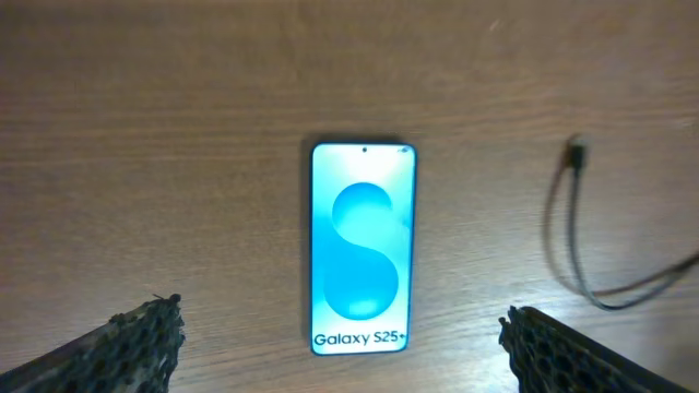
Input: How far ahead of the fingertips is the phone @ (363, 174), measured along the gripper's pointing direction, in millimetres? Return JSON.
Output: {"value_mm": 159}
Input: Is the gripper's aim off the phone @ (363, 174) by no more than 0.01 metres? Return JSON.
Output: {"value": false}
